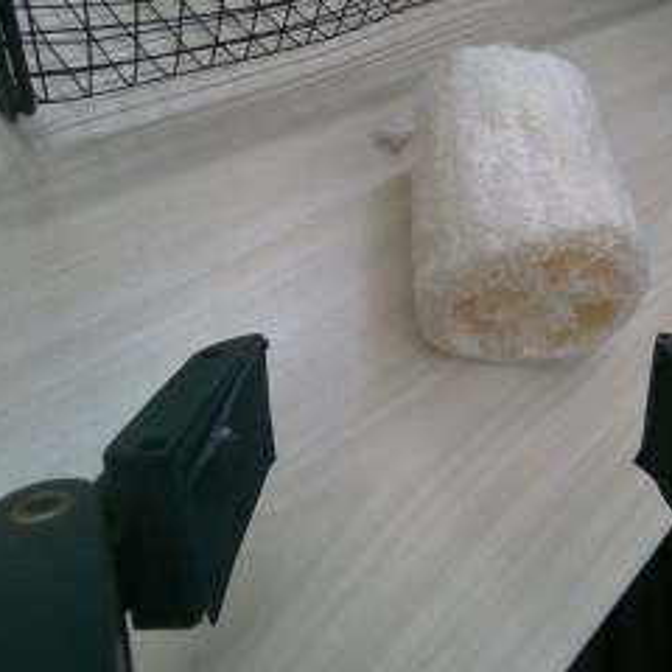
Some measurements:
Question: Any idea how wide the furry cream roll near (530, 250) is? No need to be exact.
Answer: 2 inches

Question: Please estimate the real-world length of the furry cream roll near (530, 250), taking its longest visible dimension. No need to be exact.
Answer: 4 inches

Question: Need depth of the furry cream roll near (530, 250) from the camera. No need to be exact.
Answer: 6 inches

